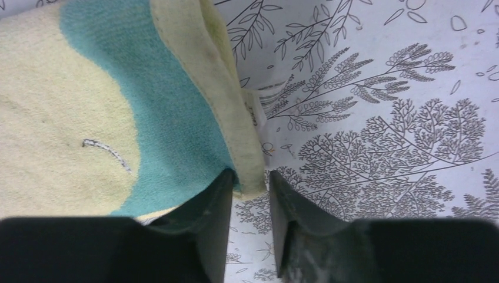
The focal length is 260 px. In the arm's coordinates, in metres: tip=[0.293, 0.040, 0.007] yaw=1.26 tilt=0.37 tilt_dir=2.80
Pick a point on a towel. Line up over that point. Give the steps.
Towel: at (127, 128)
Where the gripper would land: (250, 174)
Error right in the image ~ -0.064 m
Error up in the image ~ 0.031 m
Image right, in the arm's axes = (cos(yaw), sin(yaw)) = (cos(1.26), sin(1.26)) = (0.306, 0.952)
Image up, in the arm's axes = (-sin(yaw), cos(yaw)) = (-0.952, 0.306)
Move = error right * image right + error up * image up = -0.064 * (0.306, 0.952) + 0.031 * (-0.952, 0.306) = (-0.049, -0.051) m
New position = tip + move = (0.293, 0.040) + (-0.049, -0.051) = (0.244, -0.011) m
Distance to move = sqrt((-0.049)**2 + (-0.051)**2) = 0.071 m
Lined up before moving (within 0.02 m)? 0.071 >= 0.02, so no
